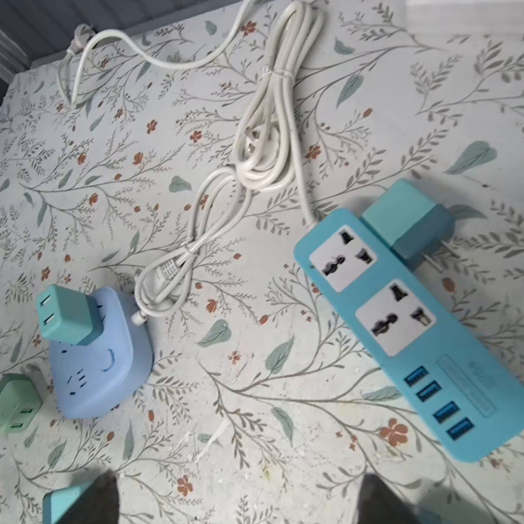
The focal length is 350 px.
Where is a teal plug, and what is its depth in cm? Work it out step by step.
Position in the image: (71, 323)
Edges: (63, 343), (75, 291)
Size in the image = √((75 − 63)² + (343 − 291)²) = 53 px
Physical size ≈ 4.4 cm
Depth = focal length × physical size / size in the image = 350 × 4.4 / 53 = 29.1 cm
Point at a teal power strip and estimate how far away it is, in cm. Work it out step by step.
Position in the image: (469, 399)
Edges: (379, 365), (442, 307)
Size in the image = √((442 − 379)² + (365 − 307)²) = 86 px
Physical size ≈ 4.7 cm
Depth = focal length × physical size / size in the image = 350 × 4.7 / 86 = 19.1 cm
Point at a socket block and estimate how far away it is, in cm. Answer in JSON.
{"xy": [15, 401], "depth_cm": 35.8}
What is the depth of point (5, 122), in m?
0.599
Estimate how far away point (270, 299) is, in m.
0.286
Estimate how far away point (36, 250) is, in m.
0.456
